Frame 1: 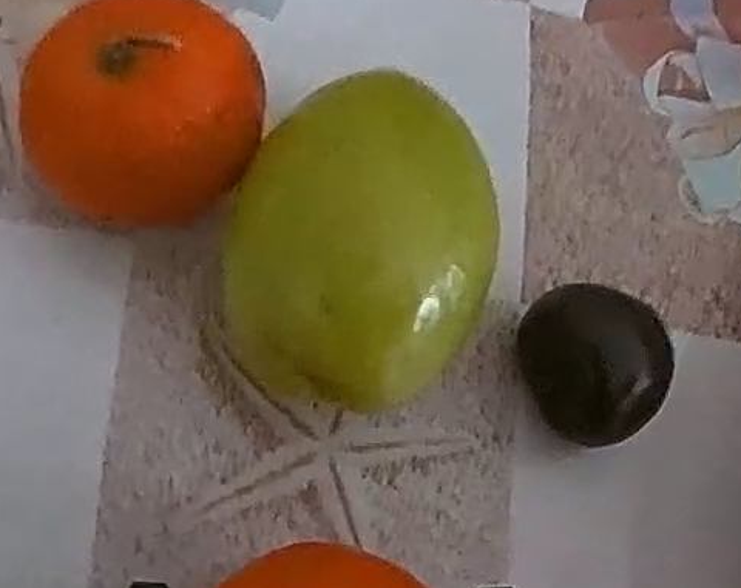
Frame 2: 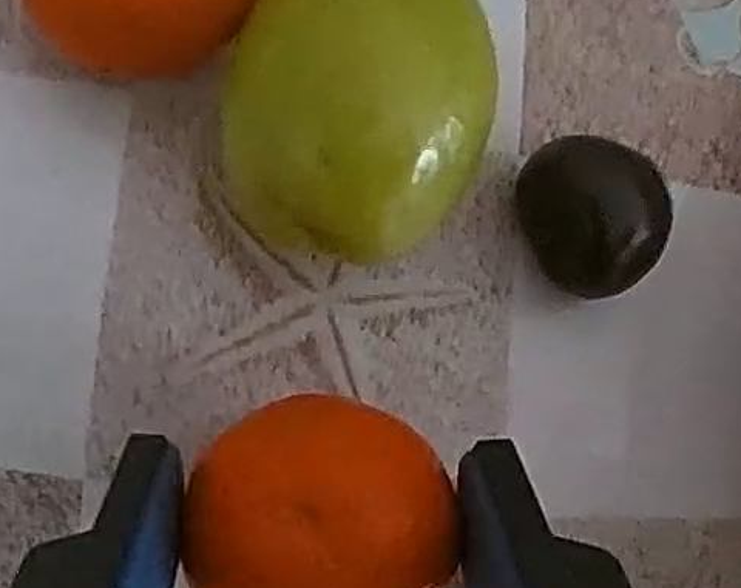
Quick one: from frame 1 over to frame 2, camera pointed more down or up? Down
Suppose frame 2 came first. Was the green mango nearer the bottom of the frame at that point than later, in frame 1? No
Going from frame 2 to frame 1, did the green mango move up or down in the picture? Down
